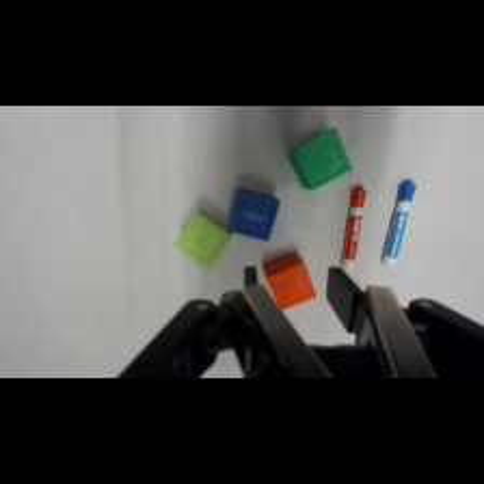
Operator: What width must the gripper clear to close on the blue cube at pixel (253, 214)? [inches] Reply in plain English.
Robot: From the image, the width of the blue cube at pixel (253, 214) is estimated at 2.1 in.
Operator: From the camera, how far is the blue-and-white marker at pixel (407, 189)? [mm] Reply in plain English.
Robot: The blue-and-white marker at pixel (407, 189) appears at a camera distance of 375 mm.
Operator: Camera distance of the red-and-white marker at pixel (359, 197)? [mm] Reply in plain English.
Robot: The camera sees the red-and-white marker at pixel (359, 197) at a depth of 376 mm.
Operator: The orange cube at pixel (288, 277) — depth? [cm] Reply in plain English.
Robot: The orange cube at pixel (288, 277) is at a depth of 36.6 cm.
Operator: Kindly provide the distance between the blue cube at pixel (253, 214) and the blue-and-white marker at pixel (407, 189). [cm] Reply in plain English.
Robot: The direct distance between the blue cube at pixel (253, 214) and the blue-and-white marker at pixel (407, 189) works out to 22.8 cm.
